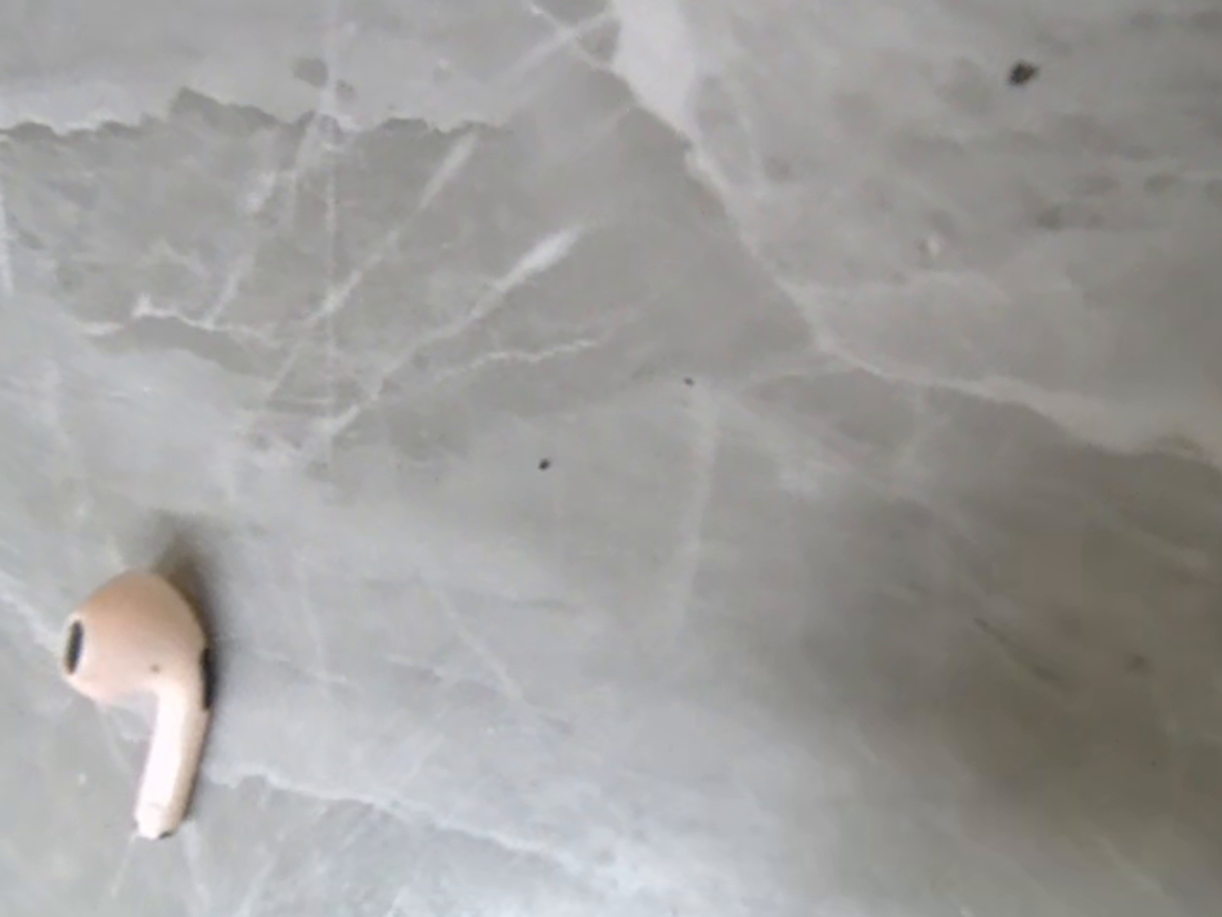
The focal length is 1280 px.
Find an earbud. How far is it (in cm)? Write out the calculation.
Pixel: (135, 633)
Opposite edges: (105, 585), (193, 780)
Span in pixels = √((193 − 105)² + (780 − 585)²) = 214 px
Physical span ≈ 2.7 cm
Distance = focal length × physical span ÷ span in pixels = 1280 × 2.7 ÷ 214 = 16.1 cm
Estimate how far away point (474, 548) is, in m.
0.150
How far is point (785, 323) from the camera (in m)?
0.134
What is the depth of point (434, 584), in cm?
15.2
